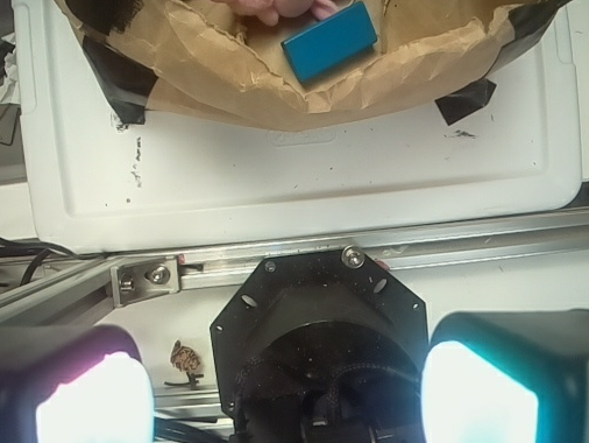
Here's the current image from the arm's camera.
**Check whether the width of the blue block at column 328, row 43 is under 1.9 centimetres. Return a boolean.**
False

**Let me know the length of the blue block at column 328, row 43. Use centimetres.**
6.6 centimetres

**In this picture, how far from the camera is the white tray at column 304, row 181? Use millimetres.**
299 millimetres

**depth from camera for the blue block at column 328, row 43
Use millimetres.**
271 millimetres

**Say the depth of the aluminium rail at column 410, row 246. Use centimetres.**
29.6 centimetres

